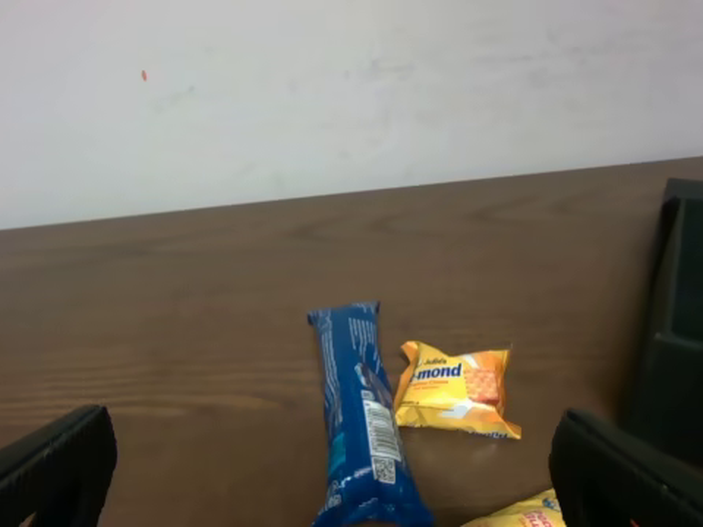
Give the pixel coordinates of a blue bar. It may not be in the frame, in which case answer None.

359,417

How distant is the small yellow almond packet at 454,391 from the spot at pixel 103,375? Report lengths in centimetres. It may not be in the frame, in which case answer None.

26.1 cm.

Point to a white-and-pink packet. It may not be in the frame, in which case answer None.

None

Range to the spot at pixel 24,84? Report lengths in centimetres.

53.3 cm.

